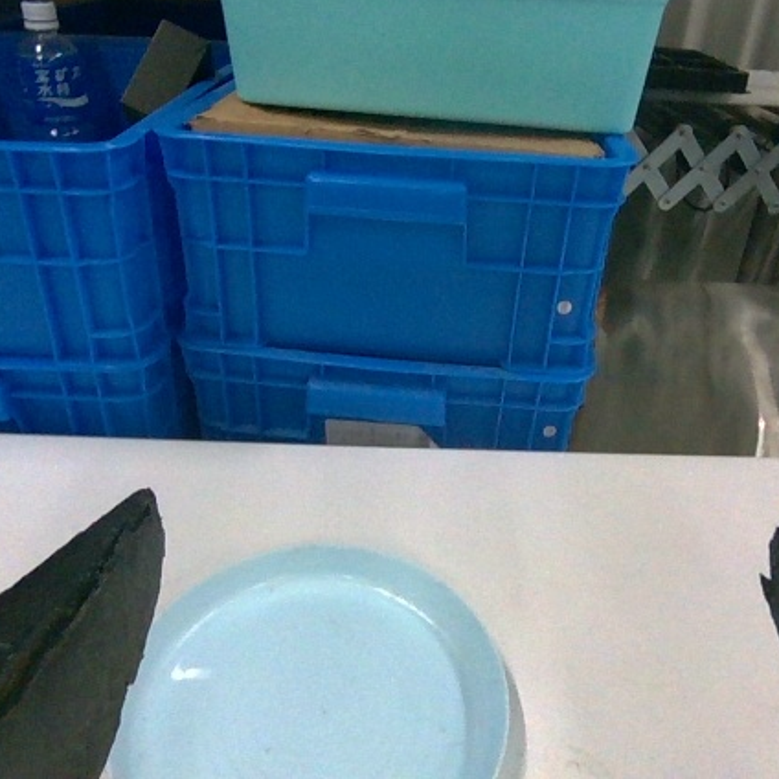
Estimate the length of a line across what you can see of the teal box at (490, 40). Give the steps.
Real span ≈ 29.3 cm
Endpoints: (227, 19), (650, 53)
Span in the image = √((650 − 227)² + (53 − 19)²) = 424 px
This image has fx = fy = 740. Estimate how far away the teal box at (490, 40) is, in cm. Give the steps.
Depth = focal length × real span ÷ span in the image = 740 × 29.3 ÷ 424 = 51.1 cm
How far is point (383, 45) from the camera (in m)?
0.51
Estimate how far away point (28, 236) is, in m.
0.46
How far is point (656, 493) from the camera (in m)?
0.50
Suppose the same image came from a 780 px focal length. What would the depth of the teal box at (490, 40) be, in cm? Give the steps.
Depth = focal length × real span ÷ span in the image = 780 × 29.3 ÷ 424 = 53.9 cm
